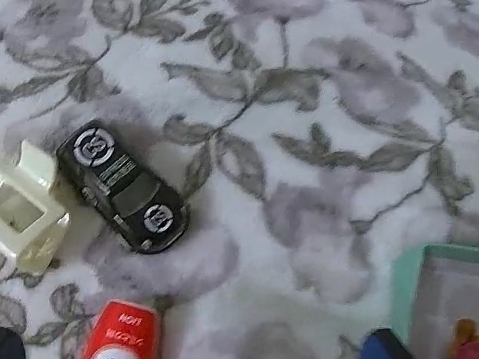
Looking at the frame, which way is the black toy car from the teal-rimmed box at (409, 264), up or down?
up
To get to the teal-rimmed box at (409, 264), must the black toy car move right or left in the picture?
right
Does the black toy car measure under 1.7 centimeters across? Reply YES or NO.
NO
